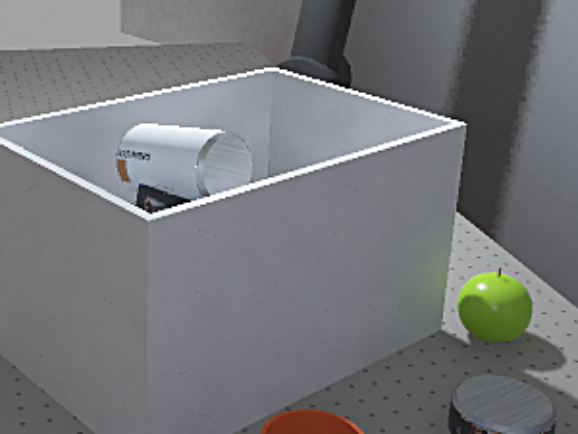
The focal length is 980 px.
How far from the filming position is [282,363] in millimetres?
862

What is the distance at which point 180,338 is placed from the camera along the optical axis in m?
0.76

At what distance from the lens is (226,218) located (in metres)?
0.75

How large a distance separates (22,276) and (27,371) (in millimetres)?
96

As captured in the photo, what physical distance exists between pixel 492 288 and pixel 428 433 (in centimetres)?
18.5

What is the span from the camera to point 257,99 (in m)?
1.10

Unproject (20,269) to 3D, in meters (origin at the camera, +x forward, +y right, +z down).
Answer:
(0.856, -0.238, 0.047)

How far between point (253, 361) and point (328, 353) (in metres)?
0.10

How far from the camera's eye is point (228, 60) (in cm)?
202.3

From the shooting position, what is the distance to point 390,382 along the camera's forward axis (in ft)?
3.07

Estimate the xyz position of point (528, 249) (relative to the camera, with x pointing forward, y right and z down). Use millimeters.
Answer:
(1506, 351, 47)

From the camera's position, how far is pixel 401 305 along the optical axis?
3.179 ft

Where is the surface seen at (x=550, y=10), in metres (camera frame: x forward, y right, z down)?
(1.401, 0.360, -0.287)

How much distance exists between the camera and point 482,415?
835 millimetres

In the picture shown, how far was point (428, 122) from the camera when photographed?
38.20 inches
